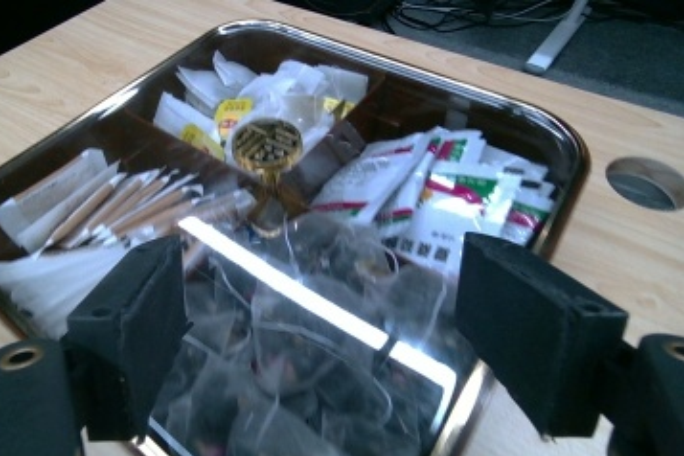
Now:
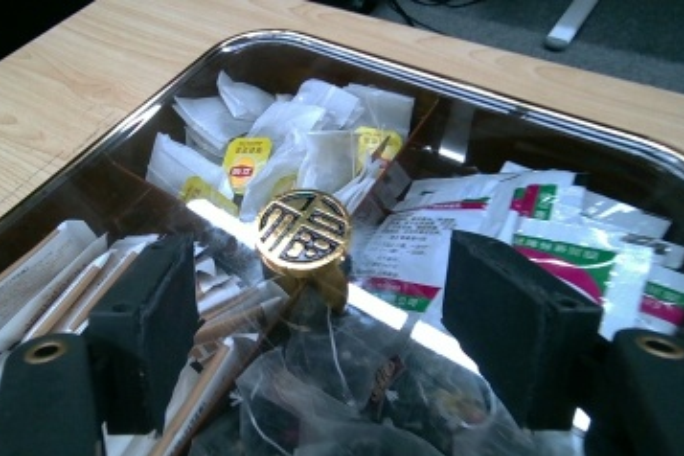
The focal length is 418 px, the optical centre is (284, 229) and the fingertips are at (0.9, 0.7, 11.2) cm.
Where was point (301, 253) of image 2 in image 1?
[264, 156]
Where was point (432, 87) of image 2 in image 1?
[380, 65]
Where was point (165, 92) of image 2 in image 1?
[170, 62]
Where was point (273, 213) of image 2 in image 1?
[246, 132]
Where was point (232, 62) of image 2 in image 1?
[226, 44]
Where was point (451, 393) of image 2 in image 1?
[365, 259]
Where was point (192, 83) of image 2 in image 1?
[193, 57]
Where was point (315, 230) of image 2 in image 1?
[275, 144]
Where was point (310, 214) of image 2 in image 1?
[273, 134]
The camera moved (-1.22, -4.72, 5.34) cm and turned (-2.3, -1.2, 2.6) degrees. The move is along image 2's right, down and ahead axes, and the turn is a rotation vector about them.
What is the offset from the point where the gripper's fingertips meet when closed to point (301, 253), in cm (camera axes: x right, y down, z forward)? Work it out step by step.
Match in image 1: (264, 156)
Lens distortion: small
Corrected for the turn = (264, 156) rotated by (2.3, 1.2, -2.6) degrees = (269, 139)
Shift in y = 139 − 253 = -114 px
Pixels from centre = 139 − 229 = -90 px
Depth = (focal length × move down − pixels from centre × move ahead) / shift = (418 × (-4.72) − (-90) × 5.34) / (-114) = (-1972.96 − (-480.6)) / (-114) = -1492.36 / (-114) = 13.1 cm
Right of the camera = (x − centre x) × depth / focal length = (301 − 284) × 13.1 / 418 = 0.5 cm
Down from the camera = (y − centre y) × depth / focal length = (253 − 229) × 13.1 / 418 = 0.8 cm
Offset = (right, down, depth) − fingertips = (0.5, 0.8, 13.1) − (0.9, 0.7, 11.2) = (-0.4, 0.1, 1.9) cm
Is that point where the fingertips would close? no
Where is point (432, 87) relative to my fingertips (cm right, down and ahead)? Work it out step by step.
Match in image 1: (380, 65)
Lens distortion: small
Corrected for the turn = (380, 65) rotated by (2.3, 1.2, -2.6) degrees = (383, 40)
Shift in x = 383 − 432 = -49 px
Pixels from centre = 383 − 284 = 99 px
Depth = (focal length × move right − pixels from centre × move ahead) / shift = (418 × (-1.22) − 99 × 5.34) / (-49) = (-509.96 − 528.66) / (-49) = -1038.62 / (-49) = 21.2 cm
Right of the camera = (x − centre x) × depth / focal length = (432 − 284) × 21.2 / 418 = 7.5 cm
Down from the camera = (y − centre y) × depth / focal length = (87 − 229) × 21.2 / 418 = -7.2 cm
Offset = (right, down, depth) − fingertips = (7.5, -7.2, 21.2) − (0.9, 0.7, 11.2) = (6.6, -7.9, 10.0) cm
Is that point where the fingertips would close? no
